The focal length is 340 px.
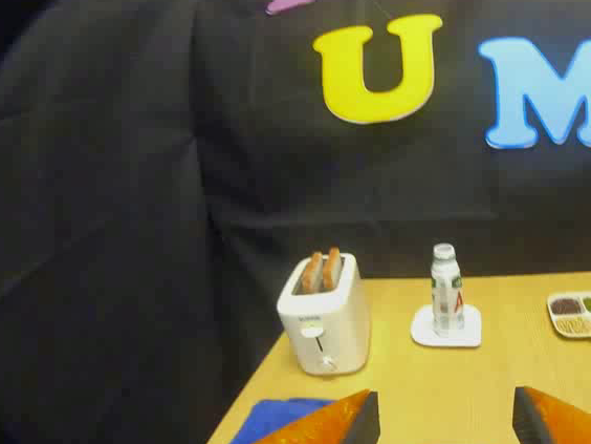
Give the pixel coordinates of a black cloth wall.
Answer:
[115,214]

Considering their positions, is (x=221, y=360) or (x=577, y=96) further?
(x=221, y=360)

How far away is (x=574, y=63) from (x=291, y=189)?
0.764 m

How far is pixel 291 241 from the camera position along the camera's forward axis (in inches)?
37.17

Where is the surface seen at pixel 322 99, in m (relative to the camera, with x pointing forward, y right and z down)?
(0.775, 0.038, -0.329)

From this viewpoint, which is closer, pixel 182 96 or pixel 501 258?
pixel 501 258

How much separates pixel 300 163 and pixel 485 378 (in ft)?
2.235

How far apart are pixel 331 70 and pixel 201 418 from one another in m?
1.095

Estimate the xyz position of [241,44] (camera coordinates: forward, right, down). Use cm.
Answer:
(79.9, -20.3, -52.2)

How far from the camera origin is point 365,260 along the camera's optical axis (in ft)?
2.905

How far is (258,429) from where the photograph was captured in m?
0.388

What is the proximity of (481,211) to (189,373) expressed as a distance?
0.924 metres

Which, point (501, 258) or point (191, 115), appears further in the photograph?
point (191, 115)

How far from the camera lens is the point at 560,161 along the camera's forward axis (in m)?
0.594

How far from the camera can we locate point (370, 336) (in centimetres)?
66.1

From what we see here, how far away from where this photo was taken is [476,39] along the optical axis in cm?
58.8

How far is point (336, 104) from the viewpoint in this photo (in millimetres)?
767

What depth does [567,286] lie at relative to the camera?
0.620m
